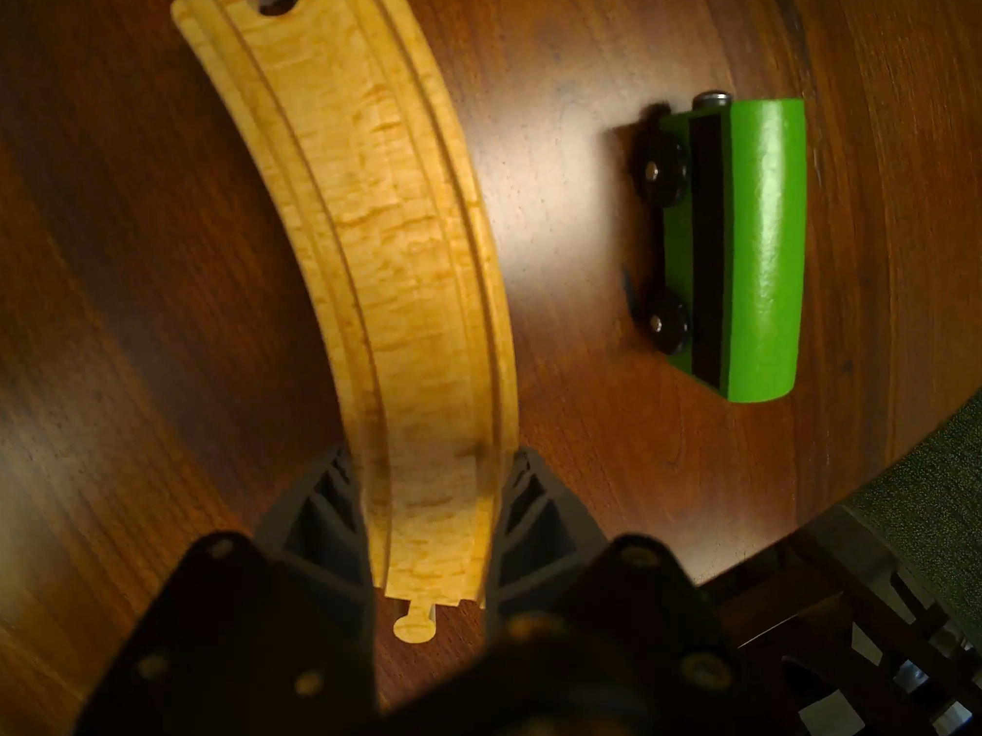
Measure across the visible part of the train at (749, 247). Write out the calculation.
Actual size ≈ 3.5 cm
Opposite edges: (663, 246), (804, 248)
Size in pixels = sqrt((804 - 663)^2 + (248 - 246)^2) = 141 px
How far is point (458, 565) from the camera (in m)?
0.124
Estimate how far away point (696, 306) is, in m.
0.119
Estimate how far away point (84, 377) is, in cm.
12.9
